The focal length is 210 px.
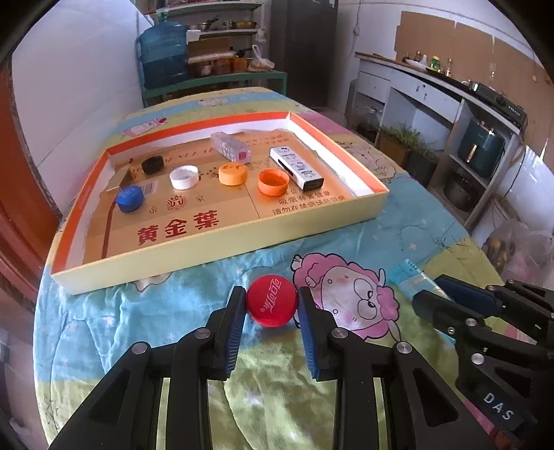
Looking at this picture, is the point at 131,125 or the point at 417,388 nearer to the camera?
the point at 417,388

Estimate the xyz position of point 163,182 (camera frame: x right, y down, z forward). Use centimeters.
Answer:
(-12.1, -6.0, 20.8)

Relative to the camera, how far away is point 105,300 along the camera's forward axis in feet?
0.40

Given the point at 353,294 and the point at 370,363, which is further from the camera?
the point at 353,294

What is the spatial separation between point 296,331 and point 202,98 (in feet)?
2.14

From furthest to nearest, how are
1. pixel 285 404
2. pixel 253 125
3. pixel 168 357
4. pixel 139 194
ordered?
pixel 253 125 → pixel 139 194 → pixel 285 404 → pixel 168 357

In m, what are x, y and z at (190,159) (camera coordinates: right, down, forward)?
(-0.105, -0.099, 0.246)

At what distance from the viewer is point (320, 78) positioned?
1798 millimetres

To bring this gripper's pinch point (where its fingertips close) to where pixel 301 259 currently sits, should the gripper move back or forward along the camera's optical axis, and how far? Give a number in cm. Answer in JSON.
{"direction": "forward", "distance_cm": 2.8}

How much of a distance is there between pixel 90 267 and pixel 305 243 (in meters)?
0.17

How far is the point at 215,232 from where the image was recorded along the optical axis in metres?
0.13

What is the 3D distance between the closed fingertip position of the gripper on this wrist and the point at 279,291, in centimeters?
1.3

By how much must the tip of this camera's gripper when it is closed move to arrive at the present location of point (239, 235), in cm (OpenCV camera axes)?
(-2.2, -3.6, 1.1)

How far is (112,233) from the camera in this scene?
16.3cm

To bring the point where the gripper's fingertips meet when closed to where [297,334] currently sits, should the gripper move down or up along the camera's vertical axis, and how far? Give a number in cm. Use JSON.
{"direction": "down", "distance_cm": 2.6}

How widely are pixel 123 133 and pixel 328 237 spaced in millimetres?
492

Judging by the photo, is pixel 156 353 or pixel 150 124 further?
pixel 150 124

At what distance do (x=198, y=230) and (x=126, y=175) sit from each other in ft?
0.43

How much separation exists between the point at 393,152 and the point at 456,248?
4.141 ft

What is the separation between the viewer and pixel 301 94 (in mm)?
1907

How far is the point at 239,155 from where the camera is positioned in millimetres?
226

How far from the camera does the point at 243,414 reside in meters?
0.09

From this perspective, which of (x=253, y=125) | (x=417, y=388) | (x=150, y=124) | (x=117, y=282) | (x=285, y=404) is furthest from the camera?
(x=150, y=124)

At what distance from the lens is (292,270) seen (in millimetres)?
152

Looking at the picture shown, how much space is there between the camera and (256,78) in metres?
0.94

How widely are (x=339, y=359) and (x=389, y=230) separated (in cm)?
15.4

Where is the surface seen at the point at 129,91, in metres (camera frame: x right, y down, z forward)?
(-0.582, -0.589, 0.561)
